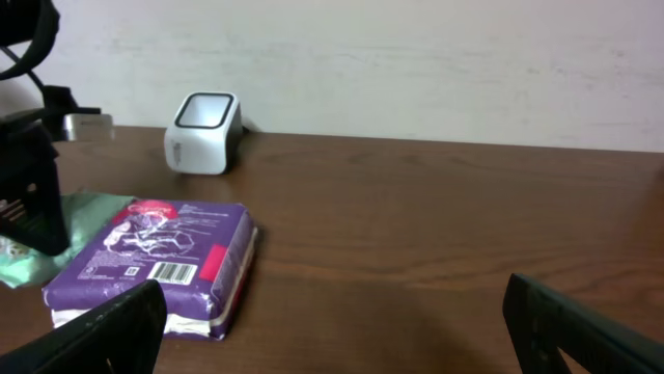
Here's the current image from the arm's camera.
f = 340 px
Q: If the image were rotated a full 360 degrees, which side would the barcode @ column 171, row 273 be on, right or left?
A) left
B) right
A: A
Q: Which half of the photo could you skip when looking for the barcode, left or right?
A) left
B) right
A: B
Q: Which side of the image, right or left, is nearer to the purple pack?
A) left
B) right
A: A
Q: Does a leftward nudge carry the purple pack away from the centre or toward the centre of the image?
A) toward the centre
B) away from the centre
A: B
